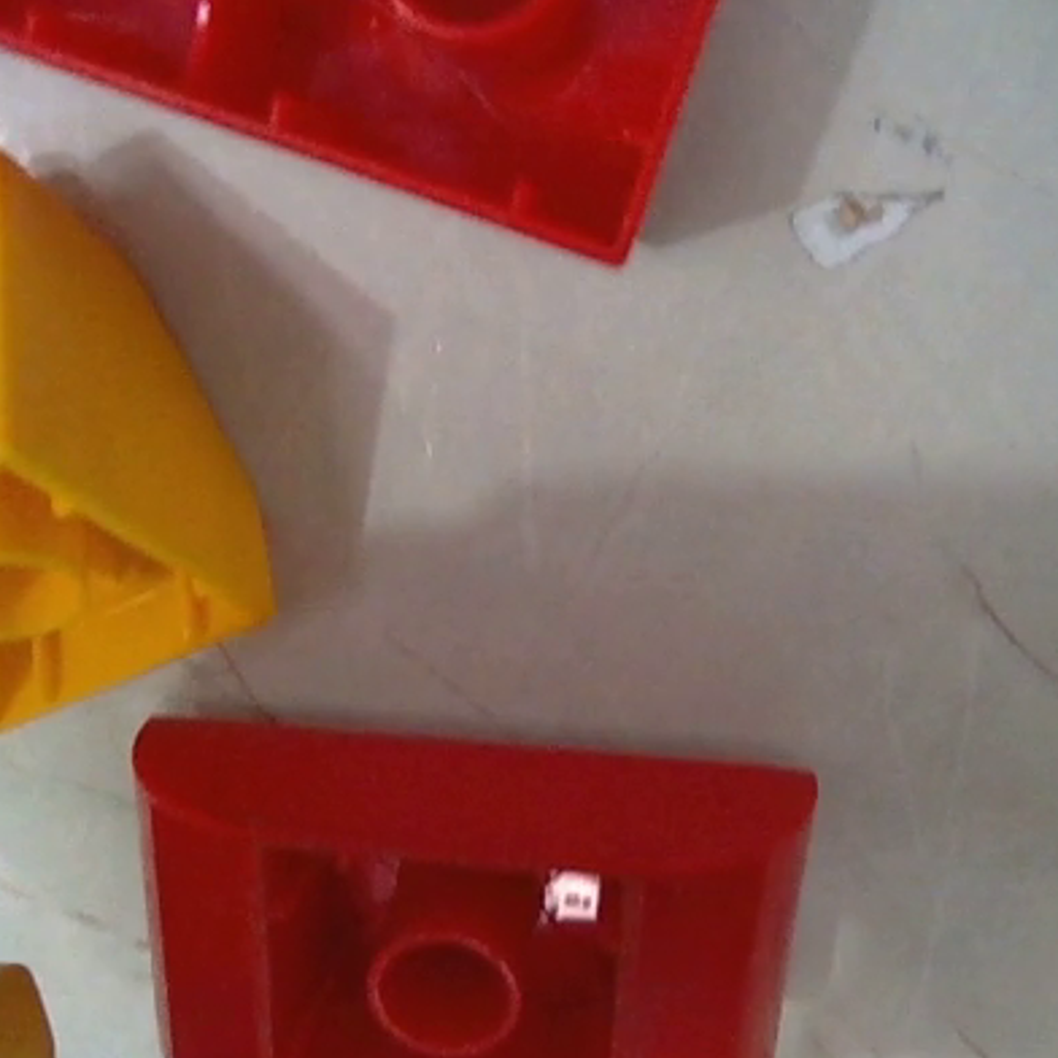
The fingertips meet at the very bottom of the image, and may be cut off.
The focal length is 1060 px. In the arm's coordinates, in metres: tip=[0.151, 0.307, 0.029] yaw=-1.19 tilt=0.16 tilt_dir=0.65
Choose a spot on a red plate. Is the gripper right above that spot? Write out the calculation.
Red plate: at (427, 60)
Where the gripper would land: (564, 999)
Gap right in the picture: about -0.009 m
Gap up in the picture: about 0.076 m
Picture right, in the arm's axes = (cos(yaw), sin(yaw)) = (cos(-1.19), sin(-1.19)) = (0.372, -0.928)
Picture up, in the arm's axes = (-sin(yaw), cos(yaw)) = (0.928, 0.372)
Move = gap right * picture right + gap up * picture up = -0.009 * (0.372, -0.928) + 0.076 * (0.928, 0.372) = (0.067, 0.037) m
New position = tip + move = (0.151, 0.307) + (0.067, 0.037) = (0.218, 0.344) m
Length of the move = sqrt(0.067^2 + 0.037^2) = 0.077 m
Lined up (within 0.02 m)? 0.077 >= 0.02, so no
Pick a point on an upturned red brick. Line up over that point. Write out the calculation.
Upturned red brick: at (481, 943)
Where the gripper would land: (564, 999)
Gap right in the picture: about -0.006 m
Gap up in the picture: about 0.009 m
Picture right, in the arm's axes = (cos(yaw), sin(yaw)) = (cos(-1.19), sin(-1.19)) = (0.372, -0.928)
Picture up, in the arm's axes = (-sin(yaw), cos(yaw)) = (0.928, 0.372)
Move = gap right * picture right + gap up * picture up = -0.006 * (0.372, -0.928) + 0.009 * (0.928, 0.372) = (0.006, 0.009) m
New position = tip + move = (0.151, 0.307) + (0.006, 0.009) = (0.157, 0.316) m
Length of the move = sqrt(0.006^2 + 0.009^2) = 0.011 m
Lined up before the move (within 0.02 m)? 0.011 < 0.02, so yes
